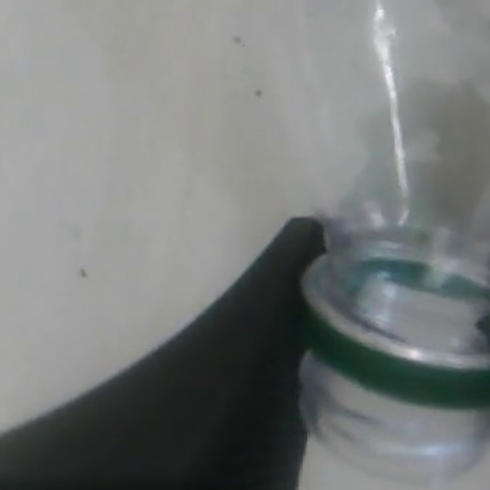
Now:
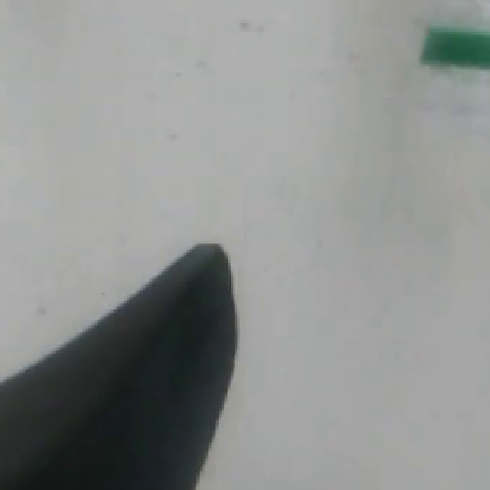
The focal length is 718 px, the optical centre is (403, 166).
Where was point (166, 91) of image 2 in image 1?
[242, 73]
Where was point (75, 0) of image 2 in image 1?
out of view
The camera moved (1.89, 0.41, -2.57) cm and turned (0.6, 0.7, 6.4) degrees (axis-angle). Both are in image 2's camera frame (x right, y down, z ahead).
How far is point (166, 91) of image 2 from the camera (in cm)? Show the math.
In image 1: (242, 73)
Lens distortion: small
With the camera's turn undone = (242, 73) rotated by (-0.6, -0.7, -6.4) degrees = (224, 99)
Parallax in x = 224 - 166 = 58 px
Pixels from centre = 224 - 403 = -179 px
Depth = (focal length * move right - pixels from centre * move ahead) / parallax = (718 * 1.89 - (-179) * (-2.57)) / 58 = (1357.02 - 460.03) / 58 = 896.99 / 58 = 15.5 cm
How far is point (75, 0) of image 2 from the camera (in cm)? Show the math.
In image 1: out of view, so can't triangulate
Depth by eye ≈ 15.4 cm
